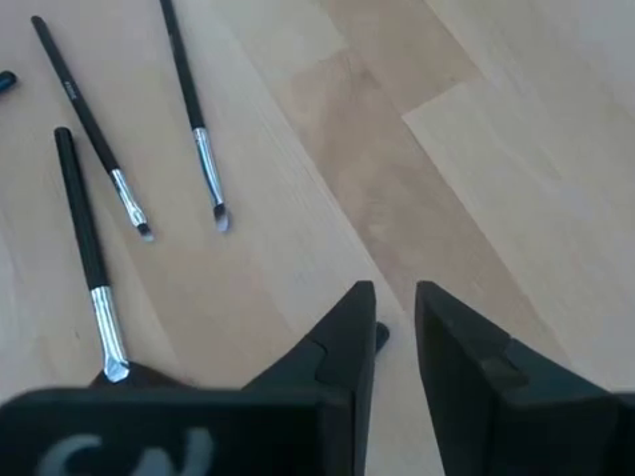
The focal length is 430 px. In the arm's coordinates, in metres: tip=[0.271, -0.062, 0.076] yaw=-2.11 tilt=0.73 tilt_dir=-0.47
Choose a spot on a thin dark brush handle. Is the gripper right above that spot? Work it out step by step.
Thin dark brush handle: at (74, 182)
Where the gripper would land: (394, 345)
Gap right in the picture: about -0.147 m
Gap up in the picture: about 0.073 m
Picture right, in the arm's axes = (cos(yaw), sin(yaw)) = (cos(-2.11), sin(-2.11)) = (-0.513, -0.858)
Picture up, in the arm's axes = (-sin(yaw), cos(yaw)) = (0.858, -0.513)
Move = gap right * picture right + gap up * picture up = -0.147 * (-0.513, -0.858) + 0.073 * (0.858, -0.513) = (0.138, 0.089) m
Target = tip + move = (0.271, -0.062) + (0.138, 0.089) = (0.409, 0.027) m
Distance to move = sqrt(0.138^2 + 0.089^2) = 0.164 m
Lined up (within 0.02 m)? 0.164 >= 0.02, so no
